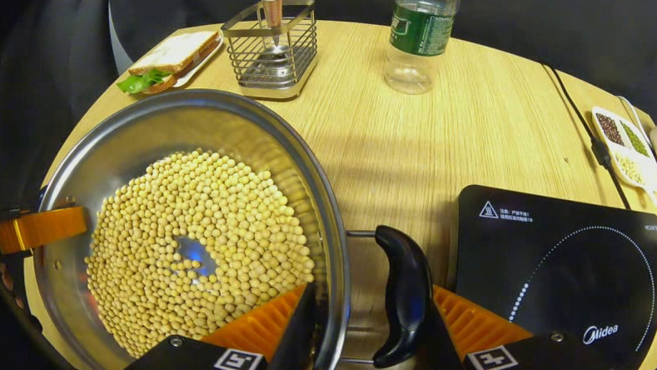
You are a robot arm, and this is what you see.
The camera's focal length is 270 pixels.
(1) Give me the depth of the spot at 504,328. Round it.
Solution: 7 cm
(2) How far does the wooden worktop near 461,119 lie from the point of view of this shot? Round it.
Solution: 24 cm
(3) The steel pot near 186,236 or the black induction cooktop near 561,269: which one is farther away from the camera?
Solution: the steel pot
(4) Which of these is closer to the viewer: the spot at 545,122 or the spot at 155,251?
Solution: the spot at 155,251
